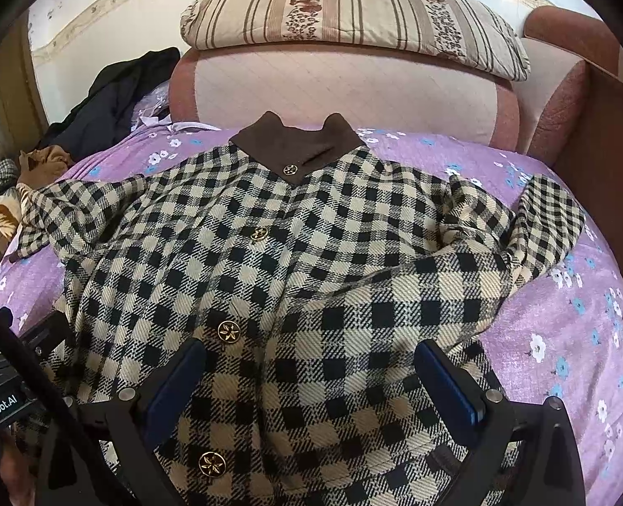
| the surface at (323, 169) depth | 269 mm |
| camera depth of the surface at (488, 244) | 185 mm |
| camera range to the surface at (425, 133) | 433 mm |
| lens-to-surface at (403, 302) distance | 126 mm |
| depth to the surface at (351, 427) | 118 mm |
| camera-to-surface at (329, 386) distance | 126 mm |
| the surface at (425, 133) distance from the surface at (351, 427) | 506 mm |
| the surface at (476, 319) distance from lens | 120 mm |
